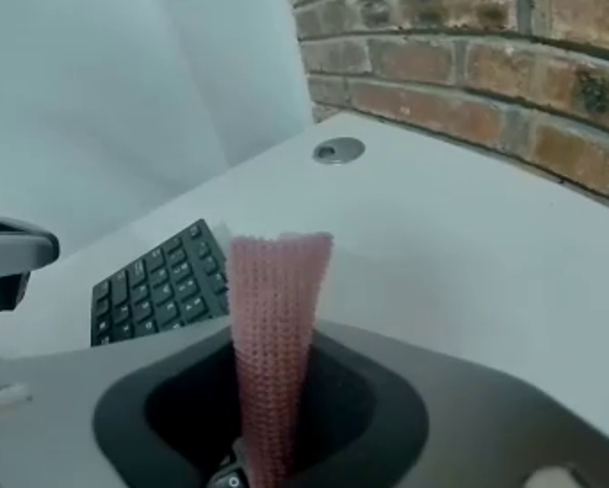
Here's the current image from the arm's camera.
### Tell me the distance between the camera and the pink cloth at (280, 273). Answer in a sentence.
Along the camera's viewing axis, the pink cloth at (280, 273) is 79 mm out.

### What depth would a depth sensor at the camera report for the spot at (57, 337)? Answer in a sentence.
From the lens, the spot at (57, 337) is about 205 mm away.

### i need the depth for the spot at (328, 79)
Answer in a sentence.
The spot at (328, 79) is at a depth of 391 mm.

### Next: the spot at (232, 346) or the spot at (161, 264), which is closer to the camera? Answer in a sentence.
Between the spot at (232, 346) and the spot at (161, 264), the one closer to the camera is the spot at (232, 346).

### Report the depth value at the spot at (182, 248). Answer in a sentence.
From the viewpoint of this photo, the spot at (182, 248) is 219 mm away.

